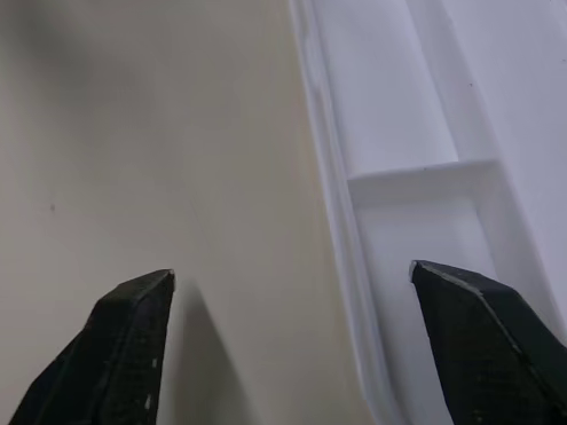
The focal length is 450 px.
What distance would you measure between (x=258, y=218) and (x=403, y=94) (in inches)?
2.39

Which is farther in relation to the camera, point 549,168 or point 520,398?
point 549,168

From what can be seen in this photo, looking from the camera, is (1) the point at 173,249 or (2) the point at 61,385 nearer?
(2) the point at 61,385

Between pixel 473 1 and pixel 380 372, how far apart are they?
129 mm

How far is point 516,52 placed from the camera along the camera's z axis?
0.15 metres

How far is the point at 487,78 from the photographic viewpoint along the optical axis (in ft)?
0.47

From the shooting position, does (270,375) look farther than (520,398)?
Yes

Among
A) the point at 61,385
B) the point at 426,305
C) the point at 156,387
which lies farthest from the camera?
the point at 426,305

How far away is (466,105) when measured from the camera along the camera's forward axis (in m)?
0.14

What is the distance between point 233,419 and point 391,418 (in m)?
0.04

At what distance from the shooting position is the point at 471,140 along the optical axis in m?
0.13

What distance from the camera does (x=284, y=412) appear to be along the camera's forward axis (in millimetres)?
99

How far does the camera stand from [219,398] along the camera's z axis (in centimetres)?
10.1

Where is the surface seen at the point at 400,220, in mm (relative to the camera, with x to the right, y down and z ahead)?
(31, 2, 121)

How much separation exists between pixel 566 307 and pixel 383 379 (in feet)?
0.16

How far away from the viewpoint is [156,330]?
83 mm

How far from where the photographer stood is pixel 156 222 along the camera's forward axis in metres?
0.12

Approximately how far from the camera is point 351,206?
0.12 meters

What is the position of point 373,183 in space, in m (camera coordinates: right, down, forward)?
(0.025, -0.008, 0.125)

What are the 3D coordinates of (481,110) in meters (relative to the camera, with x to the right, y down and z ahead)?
(0.058, -0.030, 0.138)

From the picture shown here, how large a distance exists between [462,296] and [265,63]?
98 millimetres

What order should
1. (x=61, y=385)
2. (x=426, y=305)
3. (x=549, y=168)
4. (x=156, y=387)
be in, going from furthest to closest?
(x=549, y=168)
(x=426, y=305)
(x=156, y=387)
(x=61, y=385)

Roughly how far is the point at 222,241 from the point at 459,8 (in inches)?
4.48
